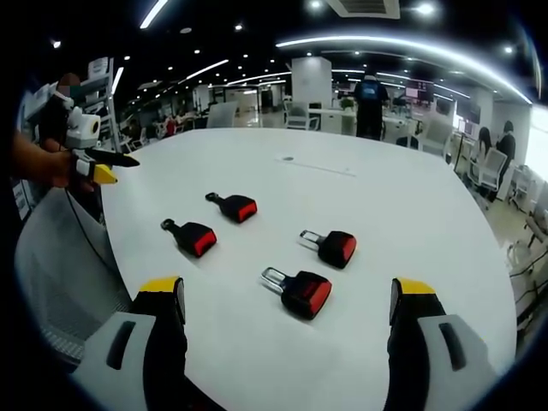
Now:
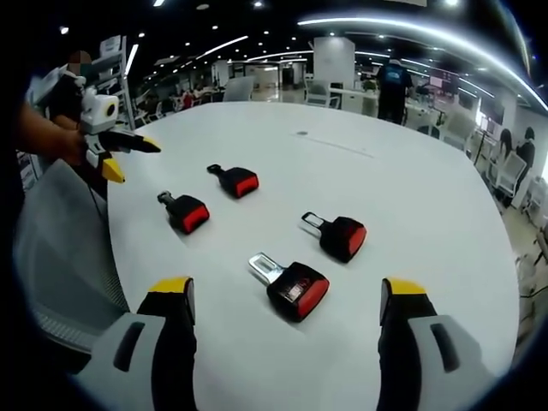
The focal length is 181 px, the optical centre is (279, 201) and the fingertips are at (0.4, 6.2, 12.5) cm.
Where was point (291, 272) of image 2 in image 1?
[299, 279]
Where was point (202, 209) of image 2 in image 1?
[210, 234]
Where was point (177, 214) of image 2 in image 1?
[186, 240]
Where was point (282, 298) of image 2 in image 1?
[295, 301]
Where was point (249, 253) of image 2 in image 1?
[259, 269]
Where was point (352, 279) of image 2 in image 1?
[350, 281]
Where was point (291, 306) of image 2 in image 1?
[304, 306]
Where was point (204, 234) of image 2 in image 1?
[213, 256]
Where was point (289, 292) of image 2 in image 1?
[301, 294]
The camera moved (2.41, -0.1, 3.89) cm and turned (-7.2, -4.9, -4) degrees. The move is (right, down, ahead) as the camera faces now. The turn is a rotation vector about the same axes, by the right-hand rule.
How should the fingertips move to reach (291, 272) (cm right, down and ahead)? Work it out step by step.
In image 1: (299, 279)
Lens distortion: small
Without the rotation = (299, 279) rotated by (7.2, 4.9, 4) degrees = (309, 256)
Disparity in x = 309 − 291 = 18 px
Pixels from centre = 309 − 279 = 30 px
Depth = (focal length × move right − pixels from centre × move ahead) / disparity = (181 × 2.41 − 30 × 3.89) / 18 = (436.21 − 116.7) / 18 = 319.51 / 18 = 17.8 cm
Right of the camera ≈ 1.2 cm
Down from the camera ≈ 7.3 cm
From the fingertips = (right, down, depth) − fingertips = (1.2, 7.3, 17.8) − (0.4, 6.2, 12.5) = (0.8, 1.1, 5.3) cm
Would the fingertips close on that exact spot? no
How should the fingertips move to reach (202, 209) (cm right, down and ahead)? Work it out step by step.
In image 1: (210, 234)
Lens distortion: small
Without the rotation = (210, 234) rotated by (7.2, 4.9, 4) degrees = (227, 206)
Disparity in x = 227 − 202 = 25 px
Pixels from centre = 227 − 279 = -52 px
Depth = (focal length × move right − pixels from centre × move ahead) / disparity = (181 × 2.41 − (-52) × 3.89) / 25 = (436.21 − (-202.28)) / 25 = 638.49 / 25 = 25.5 cm
Right of the camera ≈ -11.6 cm
Down from the camera ≈ 1.1 cm
From the fingertips = (right, down, depth) − fingertips = (-11.6, 1.1, 25.5) − (0.4, 6.2, 12.5) = (-12.0, -5.1, 13.0) cm
Would the fingertips close on that exact spot? no
